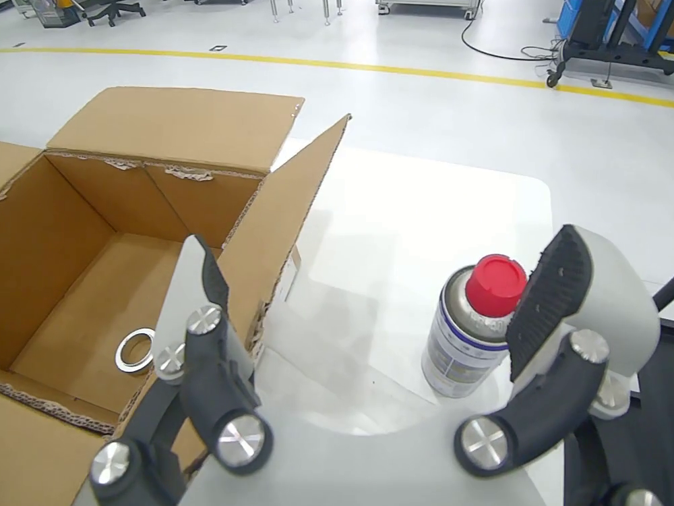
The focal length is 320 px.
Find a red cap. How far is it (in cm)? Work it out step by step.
Pixel: (497, 283)
Endpoints: (482, 314), (508, 258)
Span in the image = √((508 − 482)² + (314 − 258)²) = 62 px
True span ≈ 4.1 cm
Distance = focal length × true span / span in the image = 320 × 4.1 / 62 = 21.2 cm
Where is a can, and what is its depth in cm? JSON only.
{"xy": [466, 345], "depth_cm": 22.2}
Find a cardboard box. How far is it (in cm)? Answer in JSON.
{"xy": [71, 236], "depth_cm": 40.8}
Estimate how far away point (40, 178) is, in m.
0.365
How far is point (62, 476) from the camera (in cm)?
16.0
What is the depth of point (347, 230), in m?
0.477
